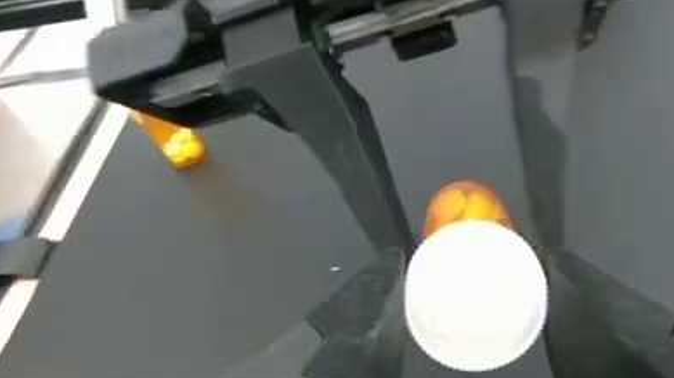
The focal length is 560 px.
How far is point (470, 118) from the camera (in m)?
0.330
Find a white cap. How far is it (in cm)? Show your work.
Position in the image: (475, 281)
Opposite edges: (475, 221), (475, 370)
Span in pixels = 370 − 221 = 149 px
Actual span ≈ 2.5 cm
Depth = focal length × actual span ÷ span in pixels = 560 × 2.5 ÷ 149 = 9.4 cm
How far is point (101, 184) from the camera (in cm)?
35.8
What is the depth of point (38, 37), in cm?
225.0
